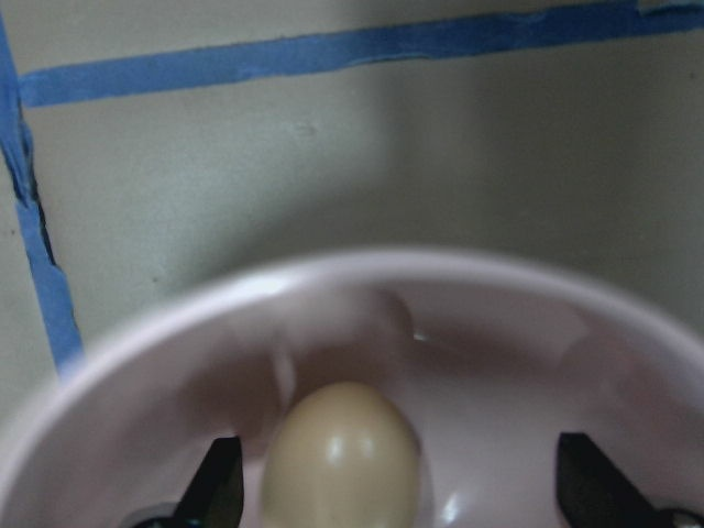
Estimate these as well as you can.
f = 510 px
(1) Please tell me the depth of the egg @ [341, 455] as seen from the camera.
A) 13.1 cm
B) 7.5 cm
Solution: A)
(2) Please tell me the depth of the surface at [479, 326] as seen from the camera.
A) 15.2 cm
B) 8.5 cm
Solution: A)
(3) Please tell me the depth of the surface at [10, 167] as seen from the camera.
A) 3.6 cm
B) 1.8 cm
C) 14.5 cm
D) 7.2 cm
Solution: C)
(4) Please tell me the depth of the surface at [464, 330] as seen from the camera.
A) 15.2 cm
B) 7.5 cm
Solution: A)
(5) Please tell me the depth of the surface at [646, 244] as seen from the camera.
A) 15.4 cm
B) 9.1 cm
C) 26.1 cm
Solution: A)
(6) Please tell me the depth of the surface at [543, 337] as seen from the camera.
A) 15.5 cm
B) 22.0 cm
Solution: A)
